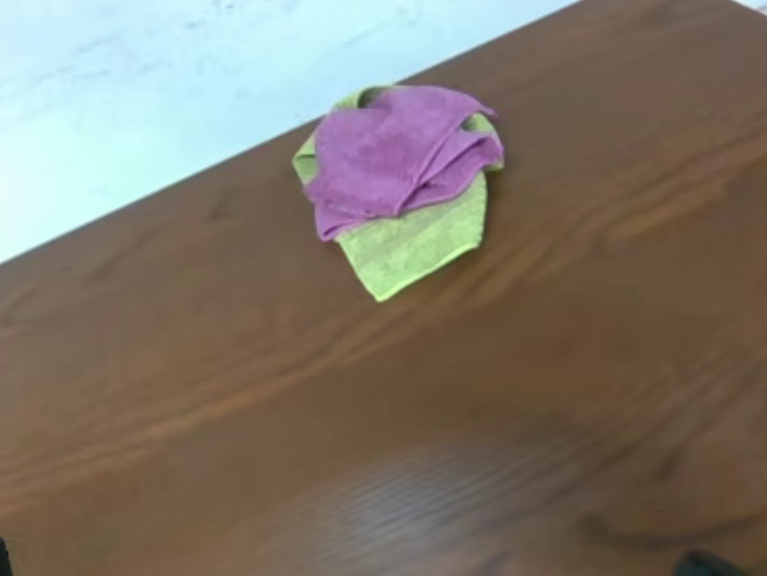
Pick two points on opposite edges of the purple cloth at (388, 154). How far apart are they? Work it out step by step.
True span ≈ 14.7 cm
Opposite edges: (310, 181), (464, 129)
Span in pixels = sqrt((464 - 310)^2 + (181 - 129)^2) = 163 px
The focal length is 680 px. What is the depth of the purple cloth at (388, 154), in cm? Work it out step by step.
Distance from the camera = focal length * true span / span in pixels = 680 * 14.7 / 163 = 61.3 cm
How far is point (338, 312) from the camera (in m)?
0.548
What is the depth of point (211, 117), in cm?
73.6
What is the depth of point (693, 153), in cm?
54.2
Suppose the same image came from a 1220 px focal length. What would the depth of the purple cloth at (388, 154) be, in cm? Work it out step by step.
Distance from the camera = focal length * true span / span in pixels = 1220 * 14.7 / 163 = 110.0 cm
